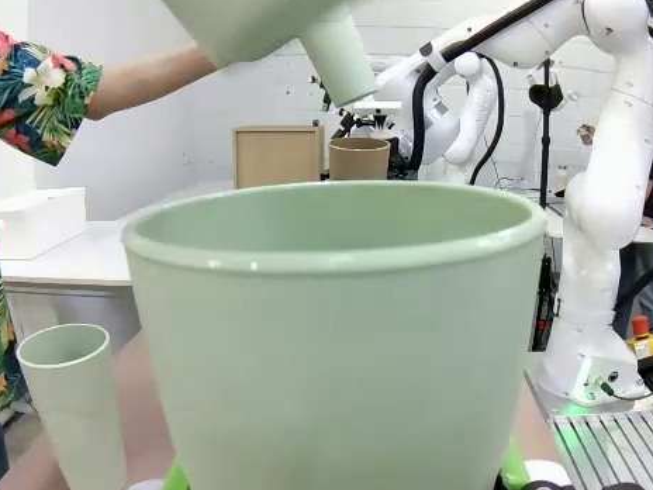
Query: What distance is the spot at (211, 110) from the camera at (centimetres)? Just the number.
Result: 370.3
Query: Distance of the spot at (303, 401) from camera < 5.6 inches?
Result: yes
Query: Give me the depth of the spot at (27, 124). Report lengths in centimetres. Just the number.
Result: 63.4
